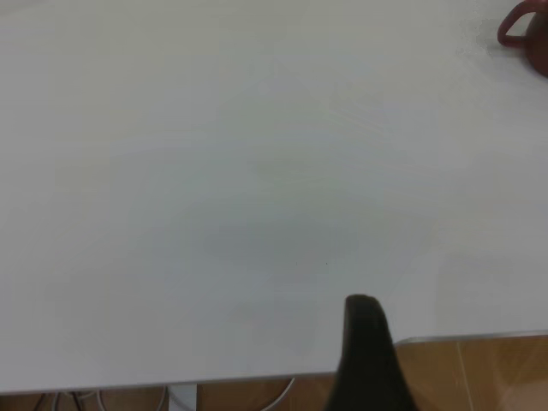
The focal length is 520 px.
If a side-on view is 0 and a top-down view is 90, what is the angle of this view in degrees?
64 degrees
